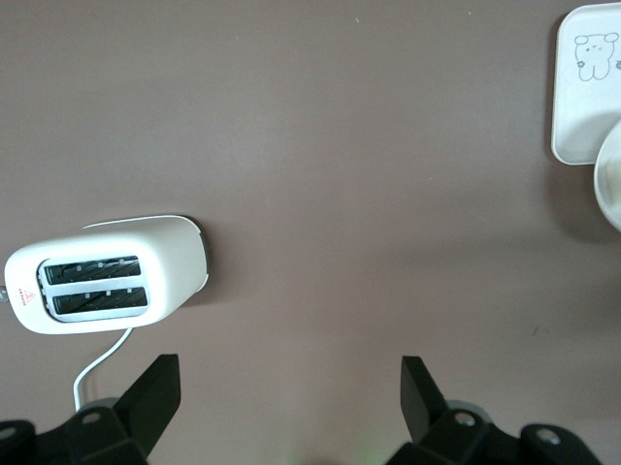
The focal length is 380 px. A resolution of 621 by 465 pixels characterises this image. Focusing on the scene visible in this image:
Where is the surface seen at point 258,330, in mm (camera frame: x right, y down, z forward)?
(-95, 163, 650)

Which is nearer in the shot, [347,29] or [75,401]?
[347,29]

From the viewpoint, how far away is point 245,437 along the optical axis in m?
0.687

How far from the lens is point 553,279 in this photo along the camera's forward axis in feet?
2.008

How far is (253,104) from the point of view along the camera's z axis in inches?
23.05

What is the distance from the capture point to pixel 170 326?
65.6 centimetres

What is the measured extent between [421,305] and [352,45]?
1.406 ft

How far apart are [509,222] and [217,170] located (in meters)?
0.477

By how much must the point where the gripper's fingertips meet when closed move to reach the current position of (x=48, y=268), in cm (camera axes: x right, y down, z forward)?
(-33.2, -2.1, 31.6)

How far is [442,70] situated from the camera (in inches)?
22.26

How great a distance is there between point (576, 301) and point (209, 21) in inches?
29.07

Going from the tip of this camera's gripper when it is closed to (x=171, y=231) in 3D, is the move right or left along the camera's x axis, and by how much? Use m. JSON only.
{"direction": "left", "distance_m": 0.195}

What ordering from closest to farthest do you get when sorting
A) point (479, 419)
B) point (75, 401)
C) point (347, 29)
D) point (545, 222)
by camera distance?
1. point (479, 419)
2. point (347, 29)
3. point (545, 222)
4. point (75, 401)

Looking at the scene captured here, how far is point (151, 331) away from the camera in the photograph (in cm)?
65.9

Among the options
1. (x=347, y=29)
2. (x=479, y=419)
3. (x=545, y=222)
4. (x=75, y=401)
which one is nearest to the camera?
(x=479, y=419)

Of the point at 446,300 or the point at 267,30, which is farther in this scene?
the point at 446,300

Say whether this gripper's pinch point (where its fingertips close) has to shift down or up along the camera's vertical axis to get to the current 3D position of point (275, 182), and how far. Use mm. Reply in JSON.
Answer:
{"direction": "up", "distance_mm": 149}

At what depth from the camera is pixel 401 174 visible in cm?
59.5

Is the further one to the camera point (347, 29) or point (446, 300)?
point (446, 300)

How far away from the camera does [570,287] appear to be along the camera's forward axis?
2.011ft

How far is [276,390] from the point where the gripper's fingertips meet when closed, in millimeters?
550

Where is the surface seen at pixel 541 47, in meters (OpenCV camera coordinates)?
(0.340, -0.281, 0.554)

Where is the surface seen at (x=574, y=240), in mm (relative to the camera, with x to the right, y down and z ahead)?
(421, 7, 600)

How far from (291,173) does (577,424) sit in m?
0.660

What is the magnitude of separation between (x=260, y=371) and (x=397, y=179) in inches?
15.96

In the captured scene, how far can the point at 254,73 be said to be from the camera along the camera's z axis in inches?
22.74

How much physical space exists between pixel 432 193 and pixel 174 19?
18.92 inches
